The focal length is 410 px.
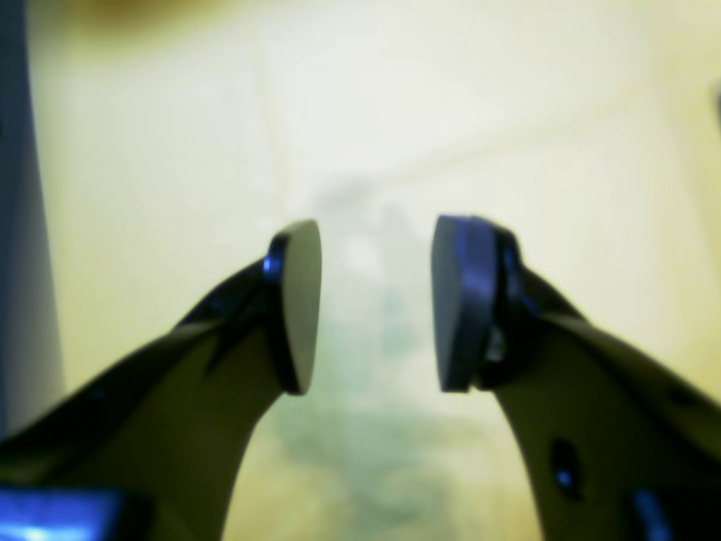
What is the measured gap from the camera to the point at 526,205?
258 mm

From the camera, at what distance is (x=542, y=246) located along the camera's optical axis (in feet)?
0.830

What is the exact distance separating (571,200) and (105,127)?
1.229 ft

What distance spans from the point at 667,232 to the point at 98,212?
42.1 cm

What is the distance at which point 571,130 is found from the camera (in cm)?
25.4

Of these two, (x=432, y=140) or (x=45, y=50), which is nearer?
(x=432, y=140)

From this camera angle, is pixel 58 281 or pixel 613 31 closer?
pixel 613 31

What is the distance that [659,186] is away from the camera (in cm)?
23.7

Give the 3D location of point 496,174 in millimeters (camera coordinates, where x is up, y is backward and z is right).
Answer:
(63, -265, 90)

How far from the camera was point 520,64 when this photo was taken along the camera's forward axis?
10.51 inches

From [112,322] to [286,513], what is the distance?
7.88 inches

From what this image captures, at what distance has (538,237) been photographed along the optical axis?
254 millimetres

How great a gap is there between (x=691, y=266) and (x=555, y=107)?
0.128 metres

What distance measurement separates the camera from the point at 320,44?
0.314 m

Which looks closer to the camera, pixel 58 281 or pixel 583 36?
pixel 583 36

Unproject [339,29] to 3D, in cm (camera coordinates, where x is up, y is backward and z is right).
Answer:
(18.2, -31.0, -1.6)

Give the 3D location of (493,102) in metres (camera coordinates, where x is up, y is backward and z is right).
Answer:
(0.113, -0.270, 0.089)

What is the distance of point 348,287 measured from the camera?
28.6 centimetres

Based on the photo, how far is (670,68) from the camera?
24.0 cm

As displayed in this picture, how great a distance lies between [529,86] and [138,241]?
0.315 meters

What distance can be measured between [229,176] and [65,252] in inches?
6.38
